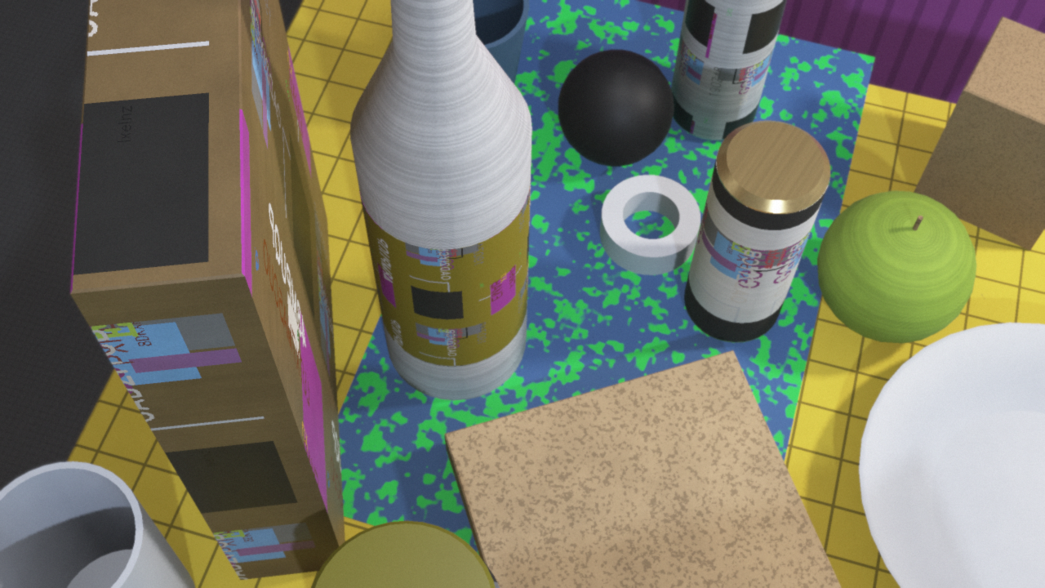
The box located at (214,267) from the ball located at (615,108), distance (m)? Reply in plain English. About 0.356 m apart.
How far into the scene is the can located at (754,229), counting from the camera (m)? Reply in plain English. About 0.591 m.
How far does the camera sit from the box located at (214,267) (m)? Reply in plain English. About 0.384 m from the camera.
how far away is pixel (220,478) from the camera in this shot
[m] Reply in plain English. Somewhere near 0.512 m.
